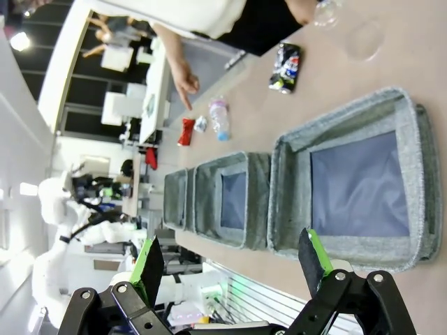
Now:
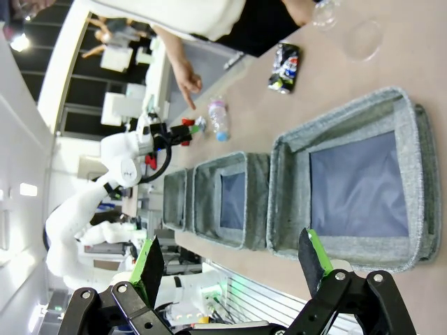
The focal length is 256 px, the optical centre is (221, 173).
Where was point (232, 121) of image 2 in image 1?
[233, 121]
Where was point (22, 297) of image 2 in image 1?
[21, 297]
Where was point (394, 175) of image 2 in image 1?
[396, 175]
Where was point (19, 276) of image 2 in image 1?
[19, 276]
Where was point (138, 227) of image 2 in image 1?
[138, 227]
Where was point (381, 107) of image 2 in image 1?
[382, 107]
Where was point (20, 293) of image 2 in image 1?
[20, 292]
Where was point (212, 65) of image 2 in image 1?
[213, 65]
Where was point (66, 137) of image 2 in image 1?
[66, 137]
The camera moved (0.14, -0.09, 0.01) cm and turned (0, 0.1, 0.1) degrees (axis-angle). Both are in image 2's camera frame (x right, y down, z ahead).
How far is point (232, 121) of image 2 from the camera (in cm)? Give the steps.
Same point in image 1: (233, 121)
Lens distortion: small
Without the rotation = (233, 121) rotated by (0, -0.1, -0.1) degrees = (232, 121)
Parallax in x = 232 − 232 = 0 px, too small to triangulate
Depth by eye ≈ 77.9 cm
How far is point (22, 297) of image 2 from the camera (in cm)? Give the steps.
Same point in image 1: (21, 297)
Lens distortion: too large to triangulate
Depth by eye ≈ 265.4 cm
